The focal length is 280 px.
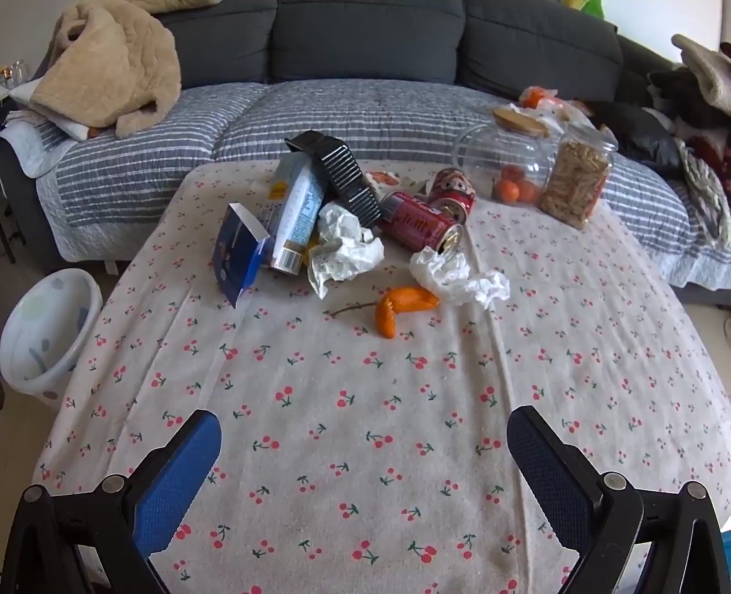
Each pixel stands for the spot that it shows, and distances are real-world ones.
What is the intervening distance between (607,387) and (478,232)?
245 mm

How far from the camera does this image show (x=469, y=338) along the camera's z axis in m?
0.274

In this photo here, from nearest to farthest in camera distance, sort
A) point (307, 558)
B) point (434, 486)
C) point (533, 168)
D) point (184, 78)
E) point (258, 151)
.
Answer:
point (307, 558)
point (434, 486)
point (533, 168)
point (258, 151)
point (184, 78)

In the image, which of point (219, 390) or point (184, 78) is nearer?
point (219, 390)

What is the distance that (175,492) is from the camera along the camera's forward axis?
6.7cm

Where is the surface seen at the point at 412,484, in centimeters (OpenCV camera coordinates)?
(3.0, 12.0, 18.8)

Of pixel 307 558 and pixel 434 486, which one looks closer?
pixel 307 558

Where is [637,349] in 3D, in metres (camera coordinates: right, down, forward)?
(0.313, 0.051, 0.270)

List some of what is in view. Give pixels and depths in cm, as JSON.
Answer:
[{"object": "crumpled printed paper wrapper", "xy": [343, 249], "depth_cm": 27.3}, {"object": "ribbed black plastic tray", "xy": [343, 176], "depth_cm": 28.9}, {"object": "dark blue cardboard carton", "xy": [238, 254], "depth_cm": 25.9}]

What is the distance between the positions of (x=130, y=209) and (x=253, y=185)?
38.3 cm

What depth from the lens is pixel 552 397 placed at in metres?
0.233

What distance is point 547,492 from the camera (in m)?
0.071

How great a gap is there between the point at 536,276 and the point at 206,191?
1.586 ft

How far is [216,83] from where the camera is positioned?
75.7 cm

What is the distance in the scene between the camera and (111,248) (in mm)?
625

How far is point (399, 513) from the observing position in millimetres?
175

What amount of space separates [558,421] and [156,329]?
0.368m

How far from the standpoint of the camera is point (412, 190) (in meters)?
0.425
